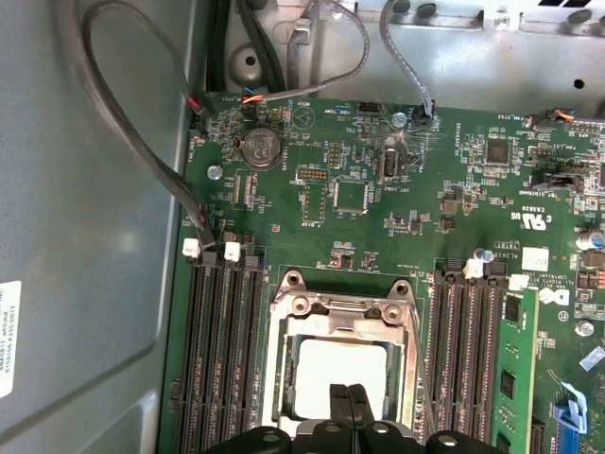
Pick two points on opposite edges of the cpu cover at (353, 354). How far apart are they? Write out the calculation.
Physical span ≈ 7.8 cm
Opposite edges: (267, 351), (422, 358)
Span in the image = √((422 - 267)² + (358 - 351)²) = 155 px
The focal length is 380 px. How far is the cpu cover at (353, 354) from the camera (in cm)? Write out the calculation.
Distance = focal length × physical span / span in the image = 380 × 7.8 / 155 = 19.1 cm
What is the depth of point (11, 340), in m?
0.10
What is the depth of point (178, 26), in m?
0.18
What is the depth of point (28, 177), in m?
0.10
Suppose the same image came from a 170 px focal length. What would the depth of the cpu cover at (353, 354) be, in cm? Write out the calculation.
Distance = focal length × physical span / span in the image = 170 × 7.8 / 155 = 8.6 cm
